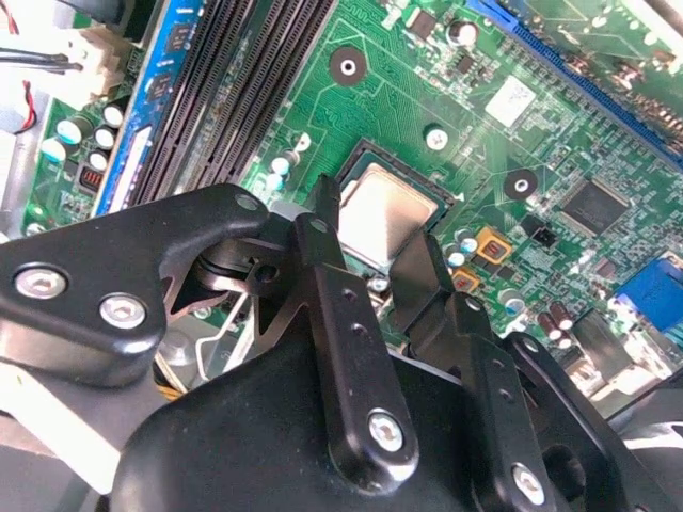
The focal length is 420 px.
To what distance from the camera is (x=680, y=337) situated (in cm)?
15.1

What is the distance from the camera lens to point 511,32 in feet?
0.385

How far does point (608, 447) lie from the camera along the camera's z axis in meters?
0.098

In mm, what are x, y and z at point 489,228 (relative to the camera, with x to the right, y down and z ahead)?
(57, -9, 162)

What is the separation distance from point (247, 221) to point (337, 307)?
35mm

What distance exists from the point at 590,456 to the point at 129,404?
101 mm

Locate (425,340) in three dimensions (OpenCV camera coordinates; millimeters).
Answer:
(25, 26, 125)

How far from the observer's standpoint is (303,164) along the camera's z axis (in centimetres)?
15.3

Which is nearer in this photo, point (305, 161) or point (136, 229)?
point (136, 229)

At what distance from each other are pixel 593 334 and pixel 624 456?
86mm

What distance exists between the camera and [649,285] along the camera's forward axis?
0.540 ft

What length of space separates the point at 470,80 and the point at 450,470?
11.6cm

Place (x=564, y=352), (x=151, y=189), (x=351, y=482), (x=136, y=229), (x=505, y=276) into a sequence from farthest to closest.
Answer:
(x=564, y=352), (x=505, y=276), (x=151, y=189), (x=136, y=229), (x=351, y=482)

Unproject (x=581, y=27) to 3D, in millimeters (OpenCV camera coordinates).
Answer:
(50, -46, 86)

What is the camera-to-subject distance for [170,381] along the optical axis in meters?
0.195

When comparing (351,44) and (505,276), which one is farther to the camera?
(505,276)

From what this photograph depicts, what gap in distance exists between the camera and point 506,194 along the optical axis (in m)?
0.156

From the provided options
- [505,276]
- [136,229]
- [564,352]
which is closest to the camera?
[136,229]

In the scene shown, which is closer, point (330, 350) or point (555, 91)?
point (330, 350)

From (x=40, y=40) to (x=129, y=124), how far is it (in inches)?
1.15

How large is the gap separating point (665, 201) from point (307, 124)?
0.135m

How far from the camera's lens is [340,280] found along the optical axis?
0.304 ft

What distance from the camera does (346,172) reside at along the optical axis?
15.2cm
